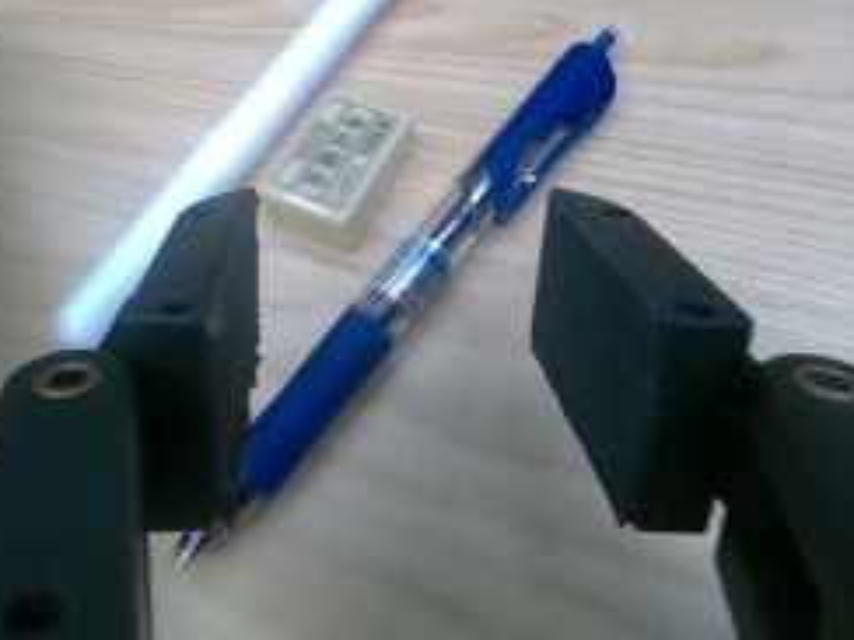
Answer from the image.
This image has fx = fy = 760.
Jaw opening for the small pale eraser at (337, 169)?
24mm

